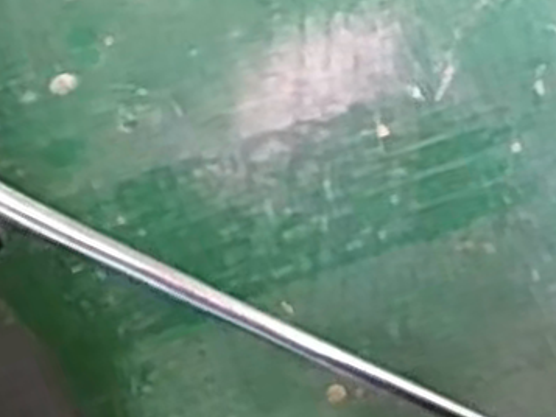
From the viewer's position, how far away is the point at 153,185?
4.008ft

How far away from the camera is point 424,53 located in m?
1.26

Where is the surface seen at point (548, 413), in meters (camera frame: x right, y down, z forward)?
(0.243, 0.185, 1.021)

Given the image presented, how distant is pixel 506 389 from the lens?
3.402 ft

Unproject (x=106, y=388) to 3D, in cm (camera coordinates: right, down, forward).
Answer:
(-15.3, 16.5, 109.9)

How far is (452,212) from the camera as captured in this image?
1153 mm

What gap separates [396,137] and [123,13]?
35.3cm

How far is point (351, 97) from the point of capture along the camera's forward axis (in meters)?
1.25

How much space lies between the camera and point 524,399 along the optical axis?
3.381ft

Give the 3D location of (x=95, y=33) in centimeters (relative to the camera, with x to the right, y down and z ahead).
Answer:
(-19.5, -19.2, 134.5)

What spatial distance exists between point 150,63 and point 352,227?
0.31m

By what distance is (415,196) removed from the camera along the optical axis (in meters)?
1.17

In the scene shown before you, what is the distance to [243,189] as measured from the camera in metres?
1.21

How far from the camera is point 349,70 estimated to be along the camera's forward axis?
4.156ft
